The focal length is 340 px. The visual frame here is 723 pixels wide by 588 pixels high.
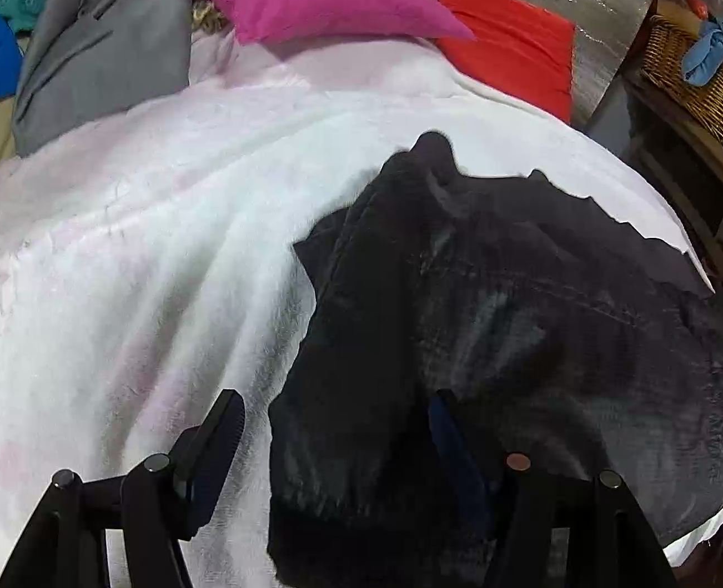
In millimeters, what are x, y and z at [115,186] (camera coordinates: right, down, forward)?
(-210, -96, 228)

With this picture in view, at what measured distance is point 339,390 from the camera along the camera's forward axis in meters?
0.111

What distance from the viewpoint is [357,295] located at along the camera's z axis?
0.138 m

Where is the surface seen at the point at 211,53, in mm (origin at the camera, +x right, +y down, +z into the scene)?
(-224, -384, 398)

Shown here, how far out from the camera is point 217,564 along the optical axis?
0.382ft

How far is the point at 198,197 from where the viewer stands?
22.9 centimetres

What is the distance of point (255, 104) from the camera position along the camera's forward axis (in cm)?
34.7

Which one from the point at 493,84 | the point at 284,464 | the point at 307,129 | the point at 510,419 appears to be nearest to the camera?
the point at 284,464

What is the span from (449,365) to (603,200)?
486 mm

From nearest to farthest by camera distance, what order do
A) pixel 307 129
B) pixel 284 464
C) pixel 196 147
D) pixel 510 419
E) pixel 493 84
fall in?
1. pixel 284 464
2. pixel 510 419
3. pixel 196 147
4. pixel 307 129
5. pixel 493 84

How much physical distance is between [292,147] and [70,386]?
26.4 centimetres

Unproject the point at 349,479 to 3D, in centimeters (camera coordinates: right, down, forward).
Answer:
(-0.3, 5.7, 9.3)

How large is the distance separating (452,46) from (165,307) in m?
0.810

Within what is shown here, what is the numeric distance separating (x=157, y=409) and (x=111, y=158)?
26.4 centimetres

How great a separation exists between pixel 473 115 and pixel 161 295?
498mm

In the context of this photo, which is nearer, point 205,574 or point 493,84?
point 205,574

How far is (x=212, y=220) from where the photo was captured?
219 millimetres

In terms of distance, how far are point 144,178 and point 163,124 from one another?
0.115 meters

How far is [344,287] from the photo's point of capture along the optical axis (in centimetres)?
14.0

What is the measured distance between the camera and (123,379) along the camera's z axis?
0.150 metres

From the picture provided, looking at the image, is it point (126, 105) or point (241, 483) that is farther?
point (126, 105)

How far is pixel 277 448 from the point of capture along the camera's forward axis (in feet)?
0.324

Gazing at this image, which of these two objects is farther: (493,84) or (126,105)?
(493,84)
